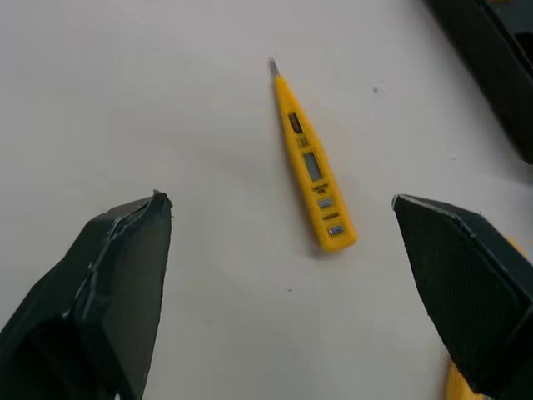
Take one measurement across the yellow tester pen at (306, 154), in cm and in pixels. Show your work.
Actual size ≈ 1.7 cm
Edges: (291, 160), (322, 148)
Size in pixels = √((322 - 291)² + (160 - 148)²) = 33 px
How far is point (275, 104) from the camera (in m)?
0.178
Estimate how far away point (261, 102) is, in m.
0.178
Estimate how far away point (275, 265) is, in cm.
14.7
